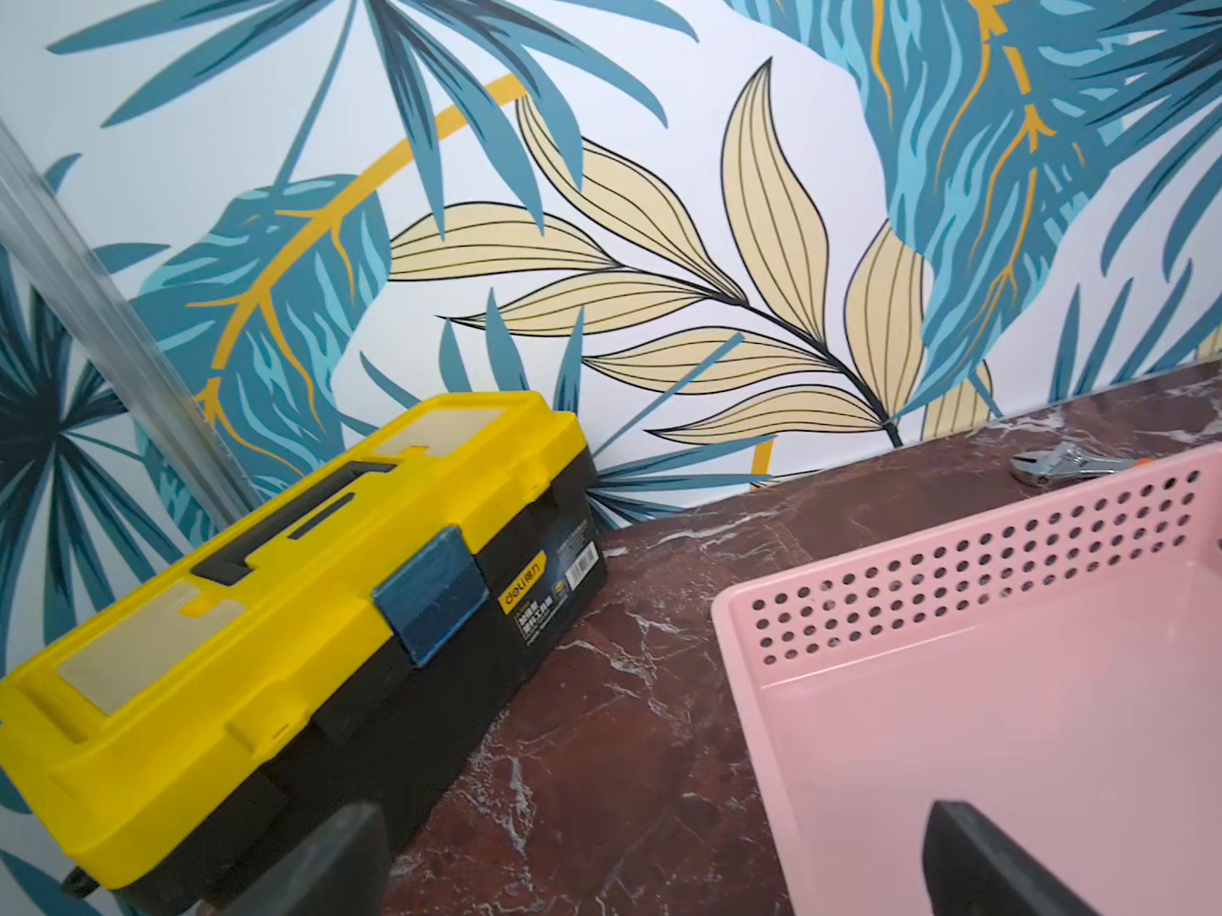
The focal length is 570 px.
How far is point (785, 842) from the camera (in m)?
0.23
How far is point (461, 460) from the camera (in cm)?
37.9
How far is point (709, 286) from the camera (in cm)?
53.1
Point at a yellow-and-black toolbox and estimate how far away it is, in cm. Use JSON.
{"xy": [283, 615], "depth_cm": 29.2}
